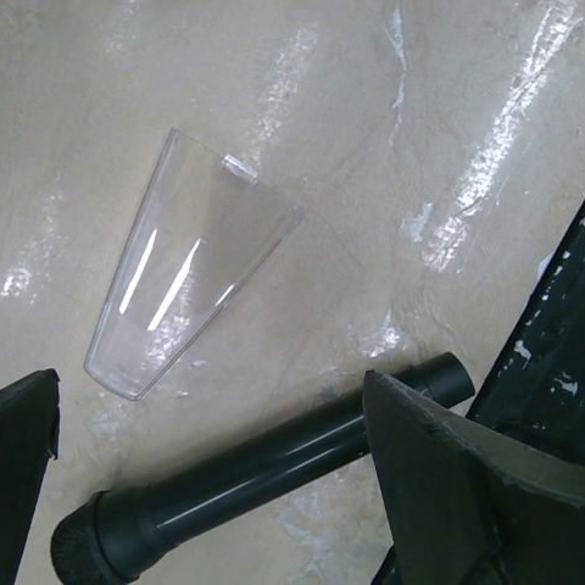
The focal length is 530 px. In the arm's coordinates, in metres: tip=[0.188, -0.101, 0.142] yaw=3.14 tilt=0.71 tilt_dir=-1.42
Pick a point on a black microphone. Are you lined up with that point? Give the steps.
Black microphone: pixel (137, 521)
Where the gripper would land if it went straight down: (251, 307)
Offset right in the image ≈ -0.055 m
Offset up in the image ≈ -0.106 m
Image right, in the arm's axes = (cos(yaw), sin(yaw)) = (cos(3.14), sin(3.14)) = (-1.000, 0.002)
Image up, in the arm's axes = (-sin(yaw), cos(yaw)) = (-0.002, -1.000)
Move = offset right × image right + offset up × image up = -0.055 × (-1.000, 0.002) + (-0.106) × (-0.002, -1.000) = (0.055, 0.106) m
New position = tip + move = (0.188, -0.101) + (0.055, 0.106) = (0.243, 0.005) m
Distance to move = √(0.055² + 0.106²) = 0.119 m
Lined up (within 0.02 m)? 0.119 ≥ 0.02, so no
